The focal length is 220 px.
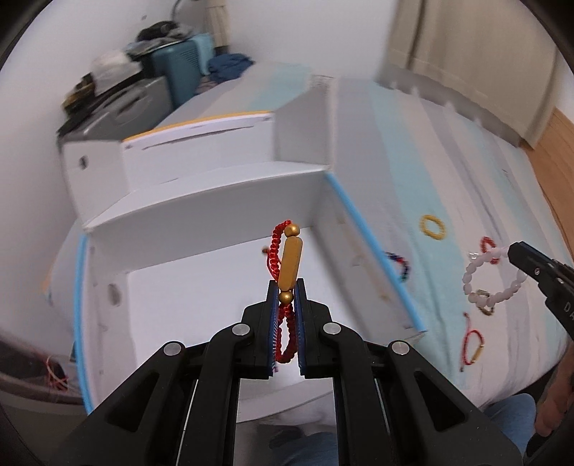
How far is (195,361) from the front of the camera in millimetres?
64

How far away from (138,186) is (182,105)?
553 mm

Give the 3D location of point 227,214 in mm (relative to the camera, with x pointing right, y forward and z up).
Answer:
(-77, 283, 28)

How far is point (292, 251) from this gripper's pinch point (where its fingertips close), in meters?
0.030

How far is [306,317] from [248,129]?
44.7cm

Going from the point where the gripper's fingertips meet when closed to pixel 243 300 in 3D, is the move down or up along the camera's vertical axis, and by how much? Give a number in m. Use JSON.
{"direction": "down", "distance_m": 0.055}

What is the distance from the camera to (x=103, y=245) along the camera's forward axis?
0.226 meters

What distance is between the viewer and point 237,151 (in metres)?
0.445

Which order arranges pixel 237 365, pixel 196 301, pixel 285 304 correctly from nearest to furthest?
pixel 237 365 → pixel 285 304 → pixel 196 301

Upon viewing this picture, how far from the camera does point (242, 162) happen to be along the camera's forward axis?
457mm

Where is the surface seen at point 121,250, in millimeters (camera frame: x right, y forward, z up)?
(-234, 252, -21)

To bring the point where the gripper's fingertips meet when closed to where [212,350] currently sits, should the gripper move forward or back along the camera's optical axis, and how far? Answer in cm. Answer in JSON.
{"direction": "back", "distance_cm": 6.7}

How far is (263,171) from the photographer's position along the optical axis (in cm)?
28.9

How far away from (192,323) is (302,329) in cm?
24.2

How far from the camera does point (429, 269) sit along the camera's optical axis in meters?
0.339

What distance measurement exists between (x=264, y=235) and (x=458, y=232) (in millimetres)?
436

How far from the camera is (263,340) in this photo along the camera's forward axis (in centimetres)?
7.6

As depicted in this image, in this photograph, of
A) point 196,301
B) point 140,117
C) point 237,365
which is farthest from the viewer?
point 140,117

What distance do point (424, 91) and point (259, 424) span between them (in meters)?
1.500

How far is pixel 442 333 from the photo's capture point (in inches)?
10.66

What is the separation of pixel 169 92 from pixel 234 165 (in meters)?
0.615

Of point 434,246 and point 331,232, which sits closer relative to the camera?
point 331,232

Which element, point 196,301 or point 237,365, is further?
point 196,301

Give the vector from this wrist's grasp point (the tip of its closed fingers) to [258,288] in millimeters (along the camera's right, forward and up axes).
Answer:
(-38, 175, -39)

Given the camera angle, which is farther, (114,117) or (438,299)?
(114,117)

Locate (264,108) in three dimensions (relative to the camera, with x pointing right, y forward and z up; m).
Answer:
(-0.070, 0.658, 0.431)

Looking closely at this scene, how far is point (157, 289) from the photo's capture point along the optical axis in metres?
0.286
